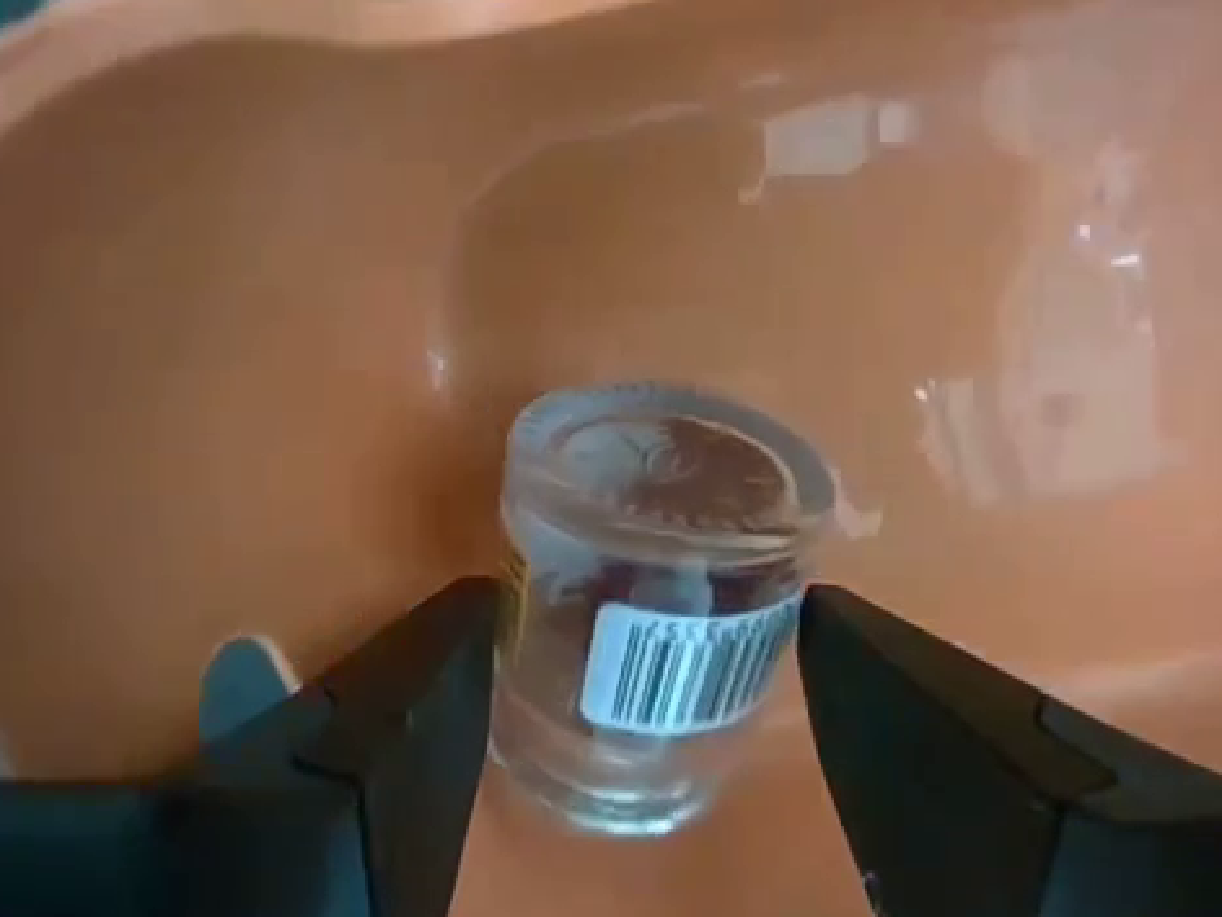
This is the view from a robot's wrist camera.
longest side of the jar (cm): 6
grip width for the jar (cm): 3
